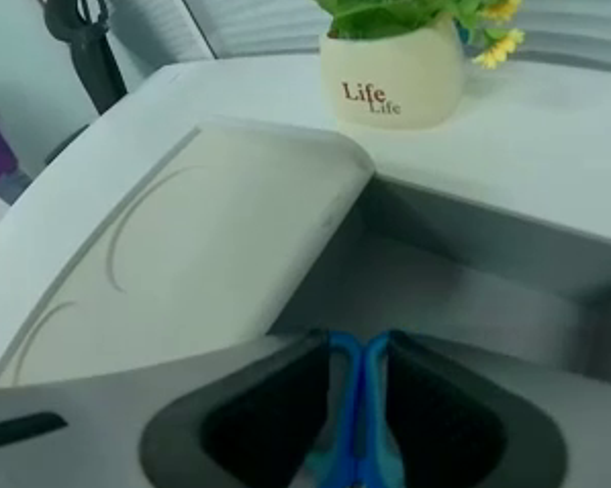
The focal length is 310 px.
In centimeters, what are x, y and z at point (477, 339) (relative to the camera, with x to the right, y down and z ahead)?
(7.8, 4.8, 13.2)

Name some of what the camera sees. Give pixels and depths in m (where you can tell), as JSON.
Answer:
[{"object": "scissors", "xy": [360, 456]}, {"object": "container", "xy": [518, 280], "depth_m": 0.129}, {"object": "cream lid", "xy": [211, 219], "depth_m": 0.142}, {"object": "flowerpot", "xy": [395, 88], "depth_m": 0.196}]

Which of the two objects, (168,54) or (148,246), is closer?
(148,246)

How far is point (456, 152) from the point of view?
19.5cm

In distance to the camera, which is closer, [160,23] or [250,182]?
[250,182]

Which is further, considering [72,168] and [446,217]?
[72,168]

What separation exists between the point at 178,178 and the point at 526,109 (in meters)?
0.252

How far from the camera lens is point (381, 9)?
0.504 ft

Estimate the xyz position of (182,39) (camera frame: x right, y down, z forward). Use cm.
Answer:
(-28.8, -43.7, 58.5)

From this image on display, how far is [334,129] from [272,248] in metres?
0.178

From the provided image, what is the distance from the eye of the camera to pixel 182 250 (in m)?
0.140

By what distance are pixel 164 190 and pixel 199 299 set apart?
0.267 feet

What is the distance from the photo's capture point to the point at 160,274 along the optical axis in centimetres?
13.8

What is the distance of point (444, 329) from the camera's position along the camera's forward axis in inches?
5.53

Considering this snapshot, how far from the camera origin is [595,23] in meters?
0.159

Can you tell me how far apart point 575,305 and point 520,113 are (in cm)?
15.5

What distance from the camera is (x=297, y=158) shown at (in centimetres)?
14.0

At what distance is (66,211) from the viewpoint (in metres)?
0.416
